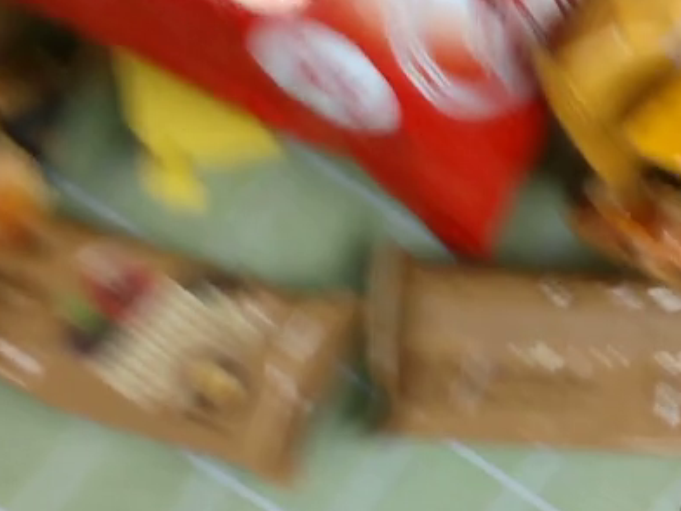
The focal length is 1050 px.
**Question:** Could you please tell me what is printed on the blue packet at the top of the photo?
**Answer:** That packet is red, not blue.

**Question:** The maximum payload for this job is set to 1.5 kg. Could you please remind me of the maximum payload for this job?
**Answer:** The maximum payload for this job is 1.5 kg.

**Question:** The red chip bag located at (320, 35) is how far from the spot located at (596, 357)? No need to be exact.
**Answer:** 12cm

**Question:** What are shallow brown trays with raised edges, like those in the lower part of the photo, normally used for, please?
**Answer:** Holding or carrying small items.

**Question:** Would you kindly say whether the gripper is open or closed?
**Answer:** I can't tell; it isn't clearly visible.

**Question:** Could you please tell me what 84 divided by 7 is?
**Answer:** 12

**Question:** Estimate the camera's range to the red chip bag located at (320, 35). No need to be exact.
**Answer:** 22cm

